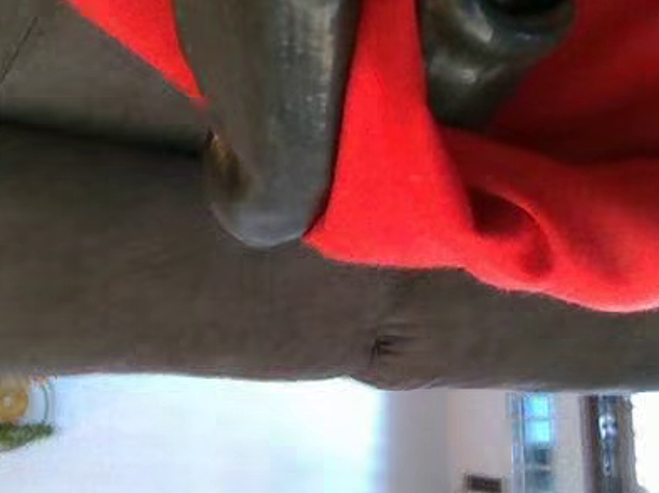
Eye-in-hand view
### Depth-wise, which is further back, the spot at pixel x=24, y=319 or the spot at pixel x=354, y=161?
The spot at pixel x=24, y=319.

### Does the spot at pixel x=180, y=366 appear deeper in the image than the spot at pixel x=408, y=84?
Yes.

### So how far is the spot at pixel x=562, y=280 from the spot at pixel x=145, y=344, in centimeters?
60.0 centimetres.

